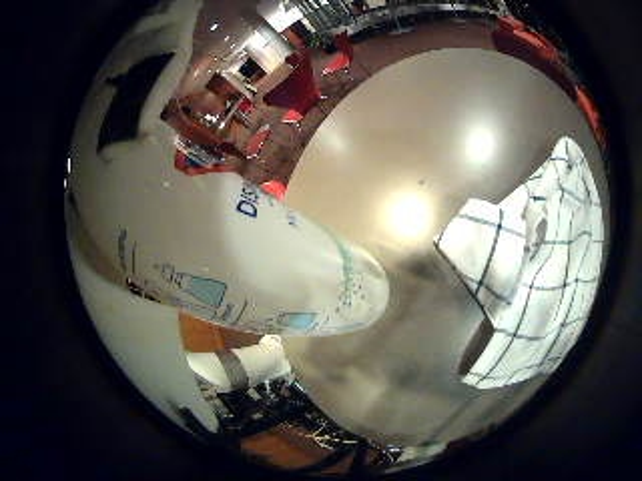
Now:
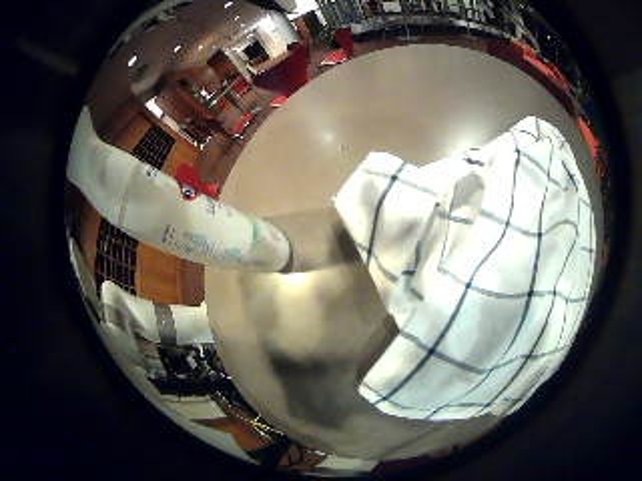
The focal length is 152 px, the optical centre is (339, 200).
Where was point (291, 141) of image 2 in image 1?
[354, 173]
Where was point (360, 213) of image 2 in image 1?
[472, 256]
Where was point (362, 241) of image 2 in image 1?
[472, 275]
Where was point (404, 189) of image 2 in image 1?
[507, 236]
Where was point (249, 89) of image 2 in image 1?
[254, 107]
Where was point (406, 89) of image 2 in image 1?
[456, 109]
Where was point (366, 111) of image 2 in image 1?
[428, 137]
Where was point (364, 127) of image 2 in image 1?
[434, 157]
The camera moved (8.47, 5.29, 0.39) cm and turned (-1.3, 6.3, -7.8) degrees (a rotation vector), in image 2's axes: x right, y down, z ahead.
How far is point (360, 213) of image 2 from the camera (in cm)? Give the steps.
Same point in image 1: (472, 256)
Lens distortion: too large to triangulate
Depth ≈ 11.3 cm
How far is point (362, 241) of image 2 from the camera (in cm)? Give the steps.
Same point in image 1: (472, 275)
Lens distortion: too large to triangulate
Depth ≈ 11.0 cm
